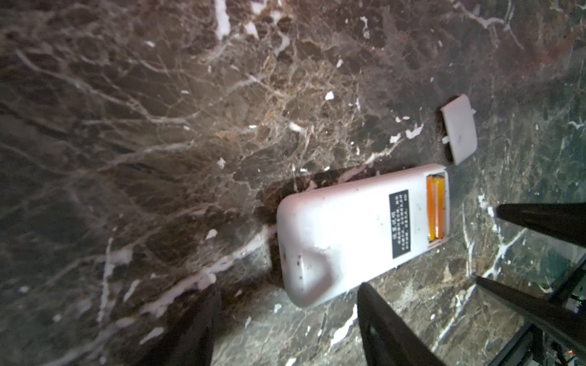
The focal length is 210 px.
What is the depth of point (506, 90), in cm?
21.3
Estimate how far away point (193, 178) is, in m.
0.09
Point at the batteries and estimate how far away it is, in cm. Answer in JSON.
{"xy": [435, 210], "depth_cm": 14.2}
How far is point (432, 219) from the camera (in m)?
0.14
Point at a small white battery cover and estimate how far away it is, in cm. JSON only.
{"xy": [459, 130], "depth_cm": 17.0}
